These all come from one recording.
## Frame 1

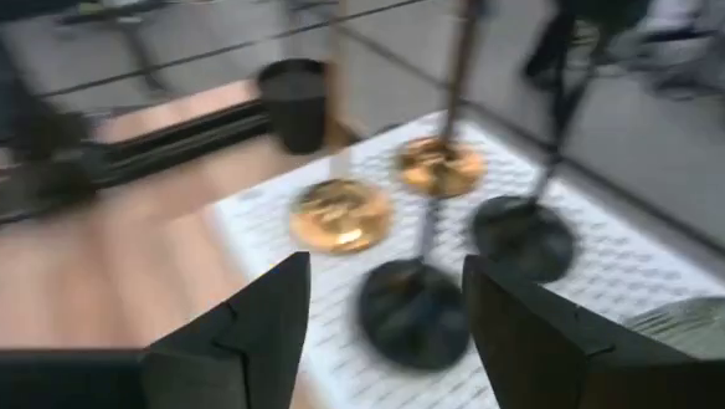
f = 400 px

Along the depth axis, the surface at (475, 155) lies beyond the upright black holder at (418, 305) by 0.098 m.
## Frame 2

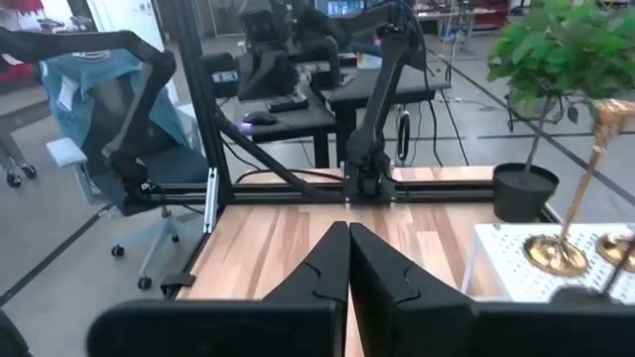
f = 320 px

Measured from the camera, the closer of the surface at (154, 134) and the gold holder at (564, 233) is the gold holder at (564, 233).
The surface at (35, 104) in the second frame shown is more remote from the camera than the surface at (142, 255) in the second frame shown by 1.616 m.
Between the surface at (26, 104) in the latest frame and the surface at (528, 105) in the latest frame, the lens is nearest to the surface at (528, 105) in the latest frame.
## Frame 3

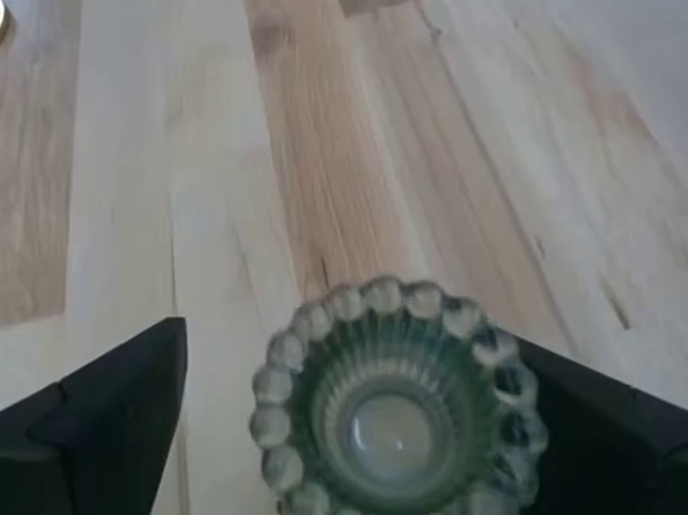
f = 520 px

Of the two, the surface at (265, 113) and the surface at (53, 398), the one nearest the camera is the surface at (53, 398).
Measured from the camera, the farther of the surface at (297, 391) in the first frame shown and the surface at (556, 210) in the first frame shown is the surface at (297, 391) in the first frame shown.
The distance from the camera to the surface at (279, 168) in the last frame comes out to 0.204 m.
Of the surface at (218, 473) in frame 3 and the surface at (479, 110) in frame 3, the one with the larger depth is the surface at (479, 110) in frame 3.
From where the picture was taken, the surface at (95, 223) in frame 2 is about 2.206 m away.
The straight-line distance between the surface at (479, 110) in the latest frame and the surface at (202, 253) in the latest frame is 0.118 m.
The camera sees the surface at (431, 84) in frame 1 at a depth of 2.315 m.
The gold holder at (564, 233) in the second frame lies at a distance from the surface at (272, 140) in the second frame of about 0.877 m.
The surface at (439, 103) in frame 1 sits 2.150 m from the camera.
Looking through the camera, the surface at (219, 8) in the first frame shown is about 3.280 m away.
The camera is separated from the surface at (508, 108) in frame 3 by 0.205 m.
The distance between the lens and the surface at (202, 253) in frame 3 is 0.189 m.
